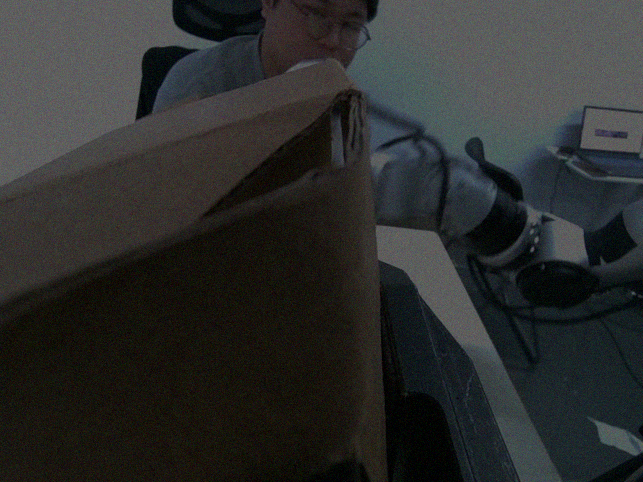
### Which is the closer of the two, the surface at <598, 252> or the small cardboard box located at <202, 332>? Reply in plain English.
the small cardboard box located at <202, 332>

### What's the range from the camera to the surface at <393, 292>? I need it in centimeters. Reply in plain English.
About 7.5 centimetres.

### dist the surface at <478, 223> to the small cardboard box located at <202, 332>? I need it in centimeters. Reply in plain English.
33.4 centimetres or so.

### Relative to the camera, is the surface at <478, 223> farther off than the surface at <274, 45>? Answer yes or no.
No.

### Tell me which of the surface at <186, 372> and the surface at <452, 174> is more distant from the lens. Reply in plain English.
The surface at <452, 174>.

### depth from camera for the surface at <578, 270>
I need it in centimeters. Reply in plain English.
About 35.2 centimetres.

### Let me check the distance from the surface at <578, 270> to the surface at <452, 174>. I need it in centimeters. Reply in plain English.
14.8 centimetres or so.

